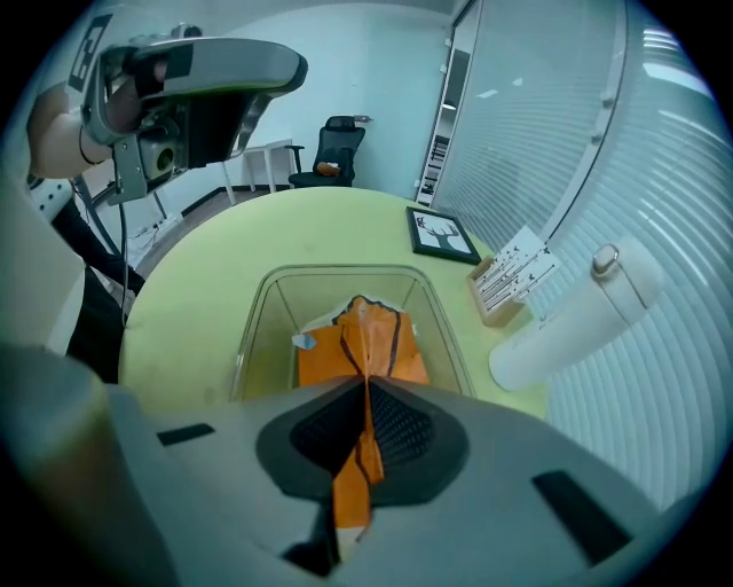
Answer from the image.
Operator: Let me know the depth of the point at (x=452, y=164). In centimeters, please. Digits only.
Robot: 90.7
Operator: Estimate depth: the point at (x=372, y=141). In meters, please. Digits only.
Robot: 1.607
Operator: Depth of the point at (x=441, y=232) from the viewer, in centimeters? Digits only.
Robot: 39.4
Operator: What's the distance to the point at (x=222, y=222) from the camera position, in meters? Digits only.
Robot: 0.340
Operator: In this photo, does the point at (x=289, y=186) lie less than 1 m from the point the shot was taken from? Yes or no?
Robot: No
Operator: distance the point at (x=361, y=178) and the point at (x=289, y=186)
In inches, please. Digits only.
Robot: 43.5
